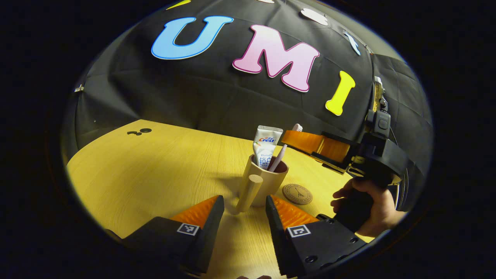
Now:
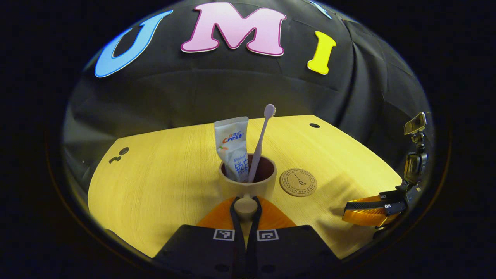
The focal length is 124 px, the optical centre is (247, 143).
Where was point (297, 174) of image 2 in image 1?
[297, 188]
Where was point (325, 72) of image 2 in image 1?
[339, 113]
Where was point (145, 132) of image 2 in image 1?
[170, 123]
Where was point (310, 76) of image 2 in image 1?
[325, 115]
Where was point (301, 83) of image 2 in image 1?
[315, 119]
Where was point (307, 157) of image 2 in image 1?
[307, 178]
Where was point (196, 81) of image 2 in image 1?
[234, 96]
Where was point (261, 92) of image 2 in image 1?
[282, 120]
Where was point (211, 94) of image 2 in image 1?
[242, 111]
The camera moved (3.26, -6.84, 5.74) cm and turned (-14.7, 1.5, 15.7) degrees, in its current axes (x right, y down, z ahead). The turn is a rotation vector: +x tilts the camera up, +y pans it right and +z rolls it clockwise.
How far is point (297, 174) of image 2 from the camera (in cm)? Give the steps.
Match in image 1: (297, 188)
Lens distortion: too large to triangulate
Estimated depth ≈ 27.9 cm
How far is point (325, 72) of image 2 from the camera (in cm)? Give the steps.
Match in image 1: (339, 113)
Lens distortion: too large to triangulate
Estimated depth ≈ 42.9 cm
